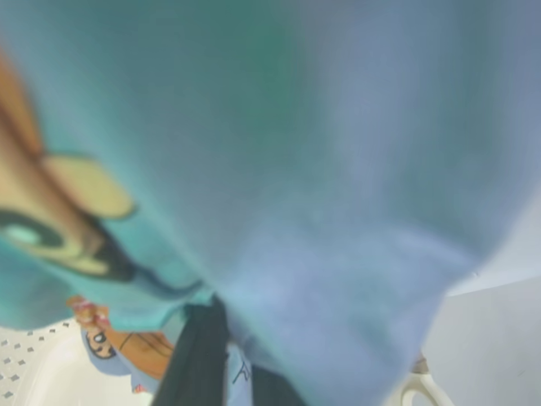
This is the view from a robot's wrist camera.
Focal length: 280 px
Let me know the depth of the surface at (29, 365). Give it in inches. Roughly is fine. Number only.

8

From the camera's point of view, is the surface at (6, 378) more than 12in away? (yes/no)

No

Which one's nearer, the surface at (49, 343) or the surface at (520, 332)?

surface at (49, 343)

